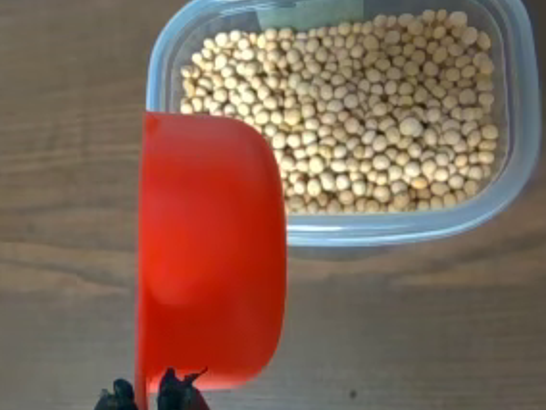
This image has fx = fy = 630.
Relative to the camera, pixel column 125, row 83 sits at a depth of 371 millimeters.
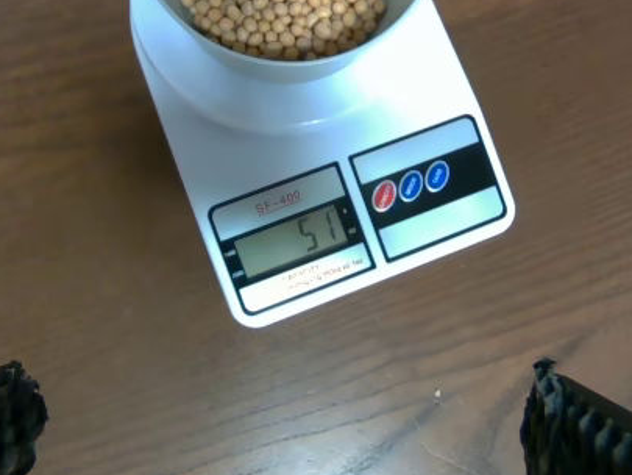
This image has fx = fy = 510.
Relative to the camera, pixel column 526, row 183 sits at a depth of 287 millimeters.
